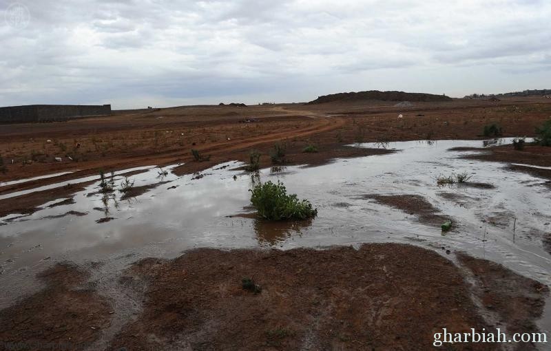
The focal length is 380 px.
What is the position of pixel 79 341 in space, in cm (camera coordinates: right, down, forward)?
(-199, 168, 390)

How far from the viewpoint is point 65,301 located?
4.65m

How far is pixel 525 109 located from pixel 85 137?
1549 inches

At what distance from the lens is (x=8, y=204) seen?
9.59 m

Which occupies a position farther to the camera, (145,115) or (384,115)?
(145,115)

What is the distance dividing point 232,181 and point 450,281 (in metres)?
7.49

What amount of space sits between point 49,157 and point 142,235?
42.3 ft

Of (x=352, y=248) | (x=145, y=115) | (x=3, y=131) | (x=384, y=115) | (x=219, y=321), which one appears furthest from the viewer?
(x=145, y=115)

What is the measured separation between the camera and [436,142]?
1881 cm

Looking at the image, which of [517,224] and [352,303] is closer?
[352,303]

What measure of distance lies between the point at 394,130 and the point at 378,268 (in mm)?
21058

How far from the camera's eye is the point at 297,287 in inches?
186

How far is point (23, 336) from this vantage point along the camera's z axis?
4012 millimetres

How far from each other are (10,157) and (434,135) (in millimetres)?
21670

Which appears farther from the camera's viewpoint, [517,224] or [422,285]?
[517,224]

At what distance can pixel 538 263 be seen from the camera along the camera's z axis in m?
5.11

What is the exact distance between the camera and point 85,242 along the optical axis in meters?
6.71

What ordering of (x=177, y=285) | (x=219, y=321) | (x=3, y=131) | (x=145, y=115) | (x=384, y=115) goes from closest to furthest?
1. (x=219, y=321)
2. (x=177, y=285)
3. (x=3, y=131)
4. (x=384, y=115)
5. (x=145, y=115)

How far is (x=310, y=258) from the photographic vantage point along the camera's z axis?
551cm

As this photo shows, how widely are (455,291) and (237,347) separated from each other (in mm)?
2564

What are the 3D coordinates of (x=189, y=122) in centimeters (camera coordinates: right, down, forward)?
(-915, -565, 4072)

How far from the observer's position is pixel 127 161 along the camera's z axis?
16.0m

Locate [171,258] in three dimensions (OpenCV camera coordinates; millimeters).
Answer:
(-1575, 1252, 5805)
